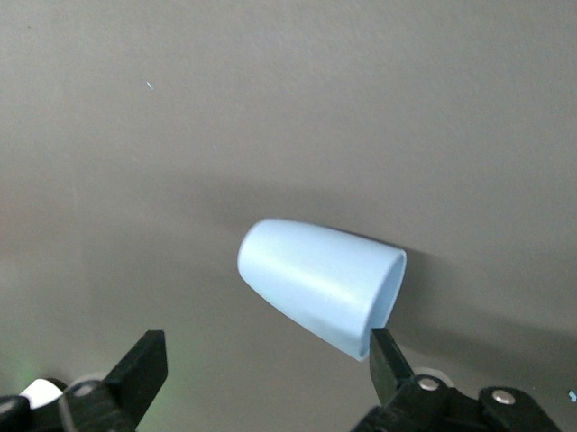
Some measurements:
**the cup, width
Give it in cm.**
7.0

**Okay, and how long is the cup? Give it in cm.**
11.8

